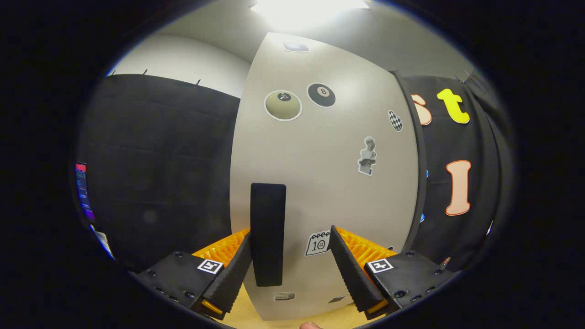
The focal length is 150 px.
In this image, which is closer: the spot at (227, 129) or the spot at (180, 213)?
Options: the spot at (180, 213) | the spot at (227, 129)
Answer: the spot at (180, 213)
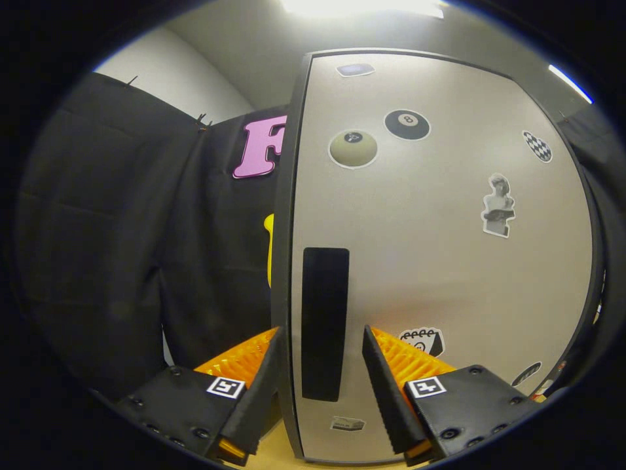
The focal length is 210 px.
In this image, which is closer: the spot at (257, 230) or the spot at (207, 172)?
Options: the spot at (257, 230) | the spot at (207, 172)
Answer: the spot at (257, 230)
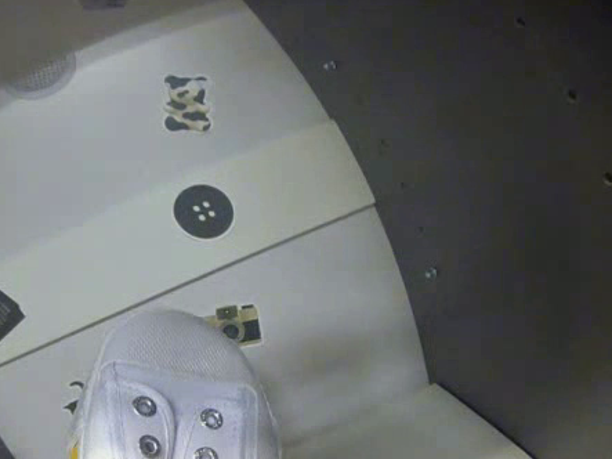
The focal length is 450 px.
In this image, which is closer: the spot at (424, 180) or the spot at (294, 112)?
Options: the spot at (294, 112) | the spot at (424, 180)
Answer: the spot at (424, 180)
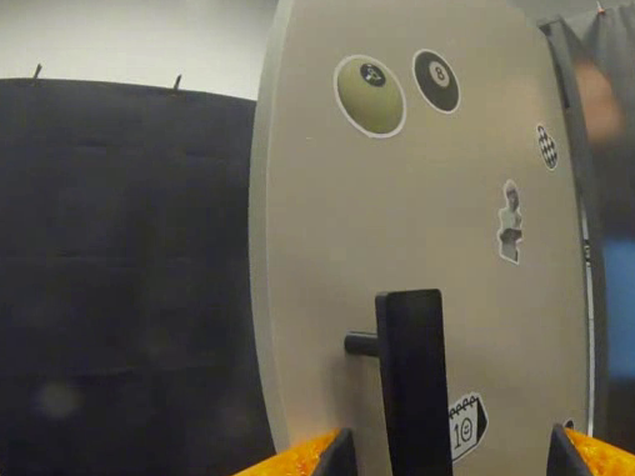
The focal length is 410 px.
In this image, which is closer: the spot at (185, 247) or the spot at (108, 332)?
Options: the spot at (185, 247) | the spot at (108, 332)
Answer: the spot at (108, 332)
